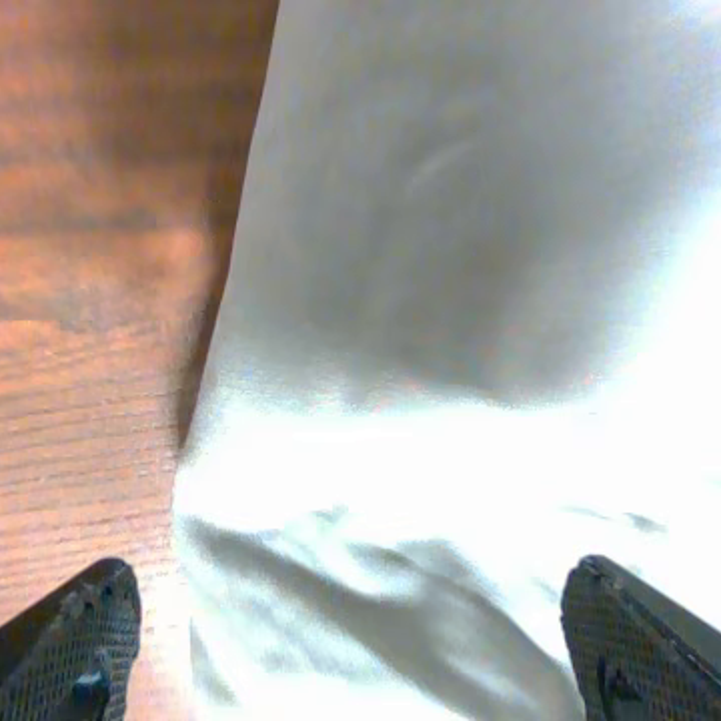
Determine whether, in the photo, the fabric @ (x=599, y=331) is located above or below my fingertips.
Above
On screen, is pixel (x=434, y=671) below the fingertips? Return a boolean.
True
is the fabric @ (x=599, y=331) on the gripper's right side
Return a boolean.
True
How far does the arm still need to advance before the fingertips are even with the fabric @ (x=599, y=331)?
7.3 centimeters
